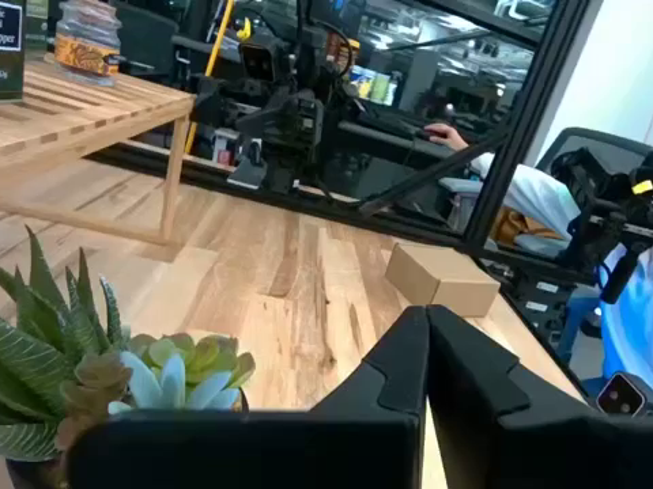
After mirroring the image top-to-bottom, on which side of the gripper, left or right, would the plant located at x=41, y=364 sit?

left

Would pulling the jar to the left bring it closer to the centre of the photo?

no

